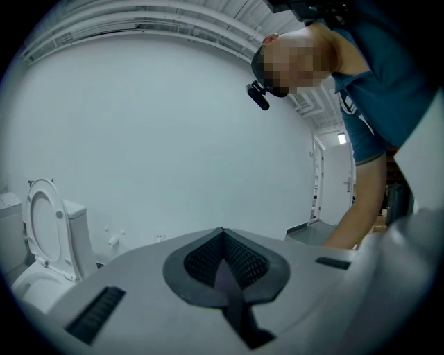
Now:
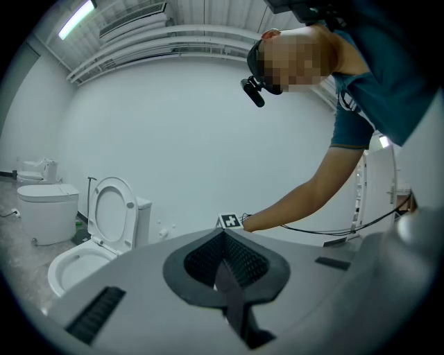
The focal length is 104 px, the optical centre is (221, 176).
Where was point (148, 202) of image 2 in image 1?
[81, 208]
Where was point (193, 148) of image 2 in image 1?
[138, 136]
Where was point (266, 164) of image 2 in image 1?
[224, 154]
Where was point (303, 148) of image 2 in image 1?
[263, 138]
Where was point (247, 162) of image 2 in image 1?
[201, 152]
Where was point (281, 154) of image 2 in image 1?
[240, 144]
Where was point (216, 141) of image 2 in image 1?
[166, 128]
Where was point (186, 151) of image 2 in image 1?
[129, 140]
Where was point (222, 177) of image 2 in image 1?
[172, 170]
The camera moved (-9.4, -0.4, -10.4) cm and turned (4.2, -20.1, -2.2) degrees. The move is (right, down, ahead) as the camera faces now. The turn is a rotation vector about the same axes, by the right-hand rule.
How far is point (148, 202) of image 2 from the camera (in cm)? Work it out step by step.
Match in image 1: (81, 208)
Lens distortion: too large to triangulate
Estimated depth ≈ 52.5 cm
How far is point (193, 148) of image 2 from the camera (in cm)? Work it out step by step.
Match in image 1: (138, 136)
Lens distortion: too large to triangulate
Estimated depth ≈ 90.3 cm
